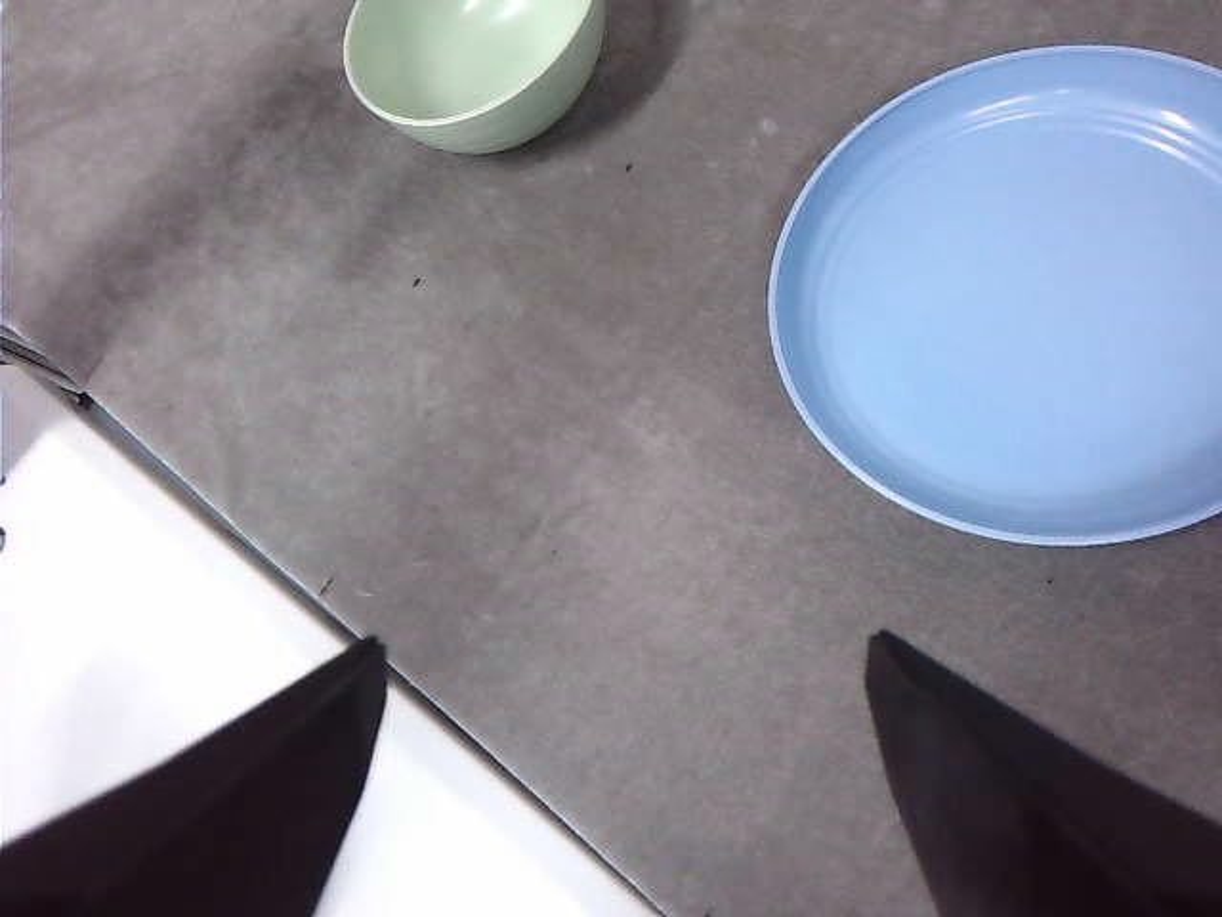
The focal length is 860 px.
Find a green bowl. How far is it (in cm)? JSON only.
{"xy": [468, 75], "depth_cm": 48.0}
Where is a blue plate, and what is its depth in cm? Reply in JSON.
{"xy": [995, 295], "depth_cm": 34.2}
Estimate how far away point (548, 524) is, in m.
0.38
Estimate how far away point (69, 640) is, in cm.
44.4
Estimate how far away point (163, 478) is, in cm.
46.7
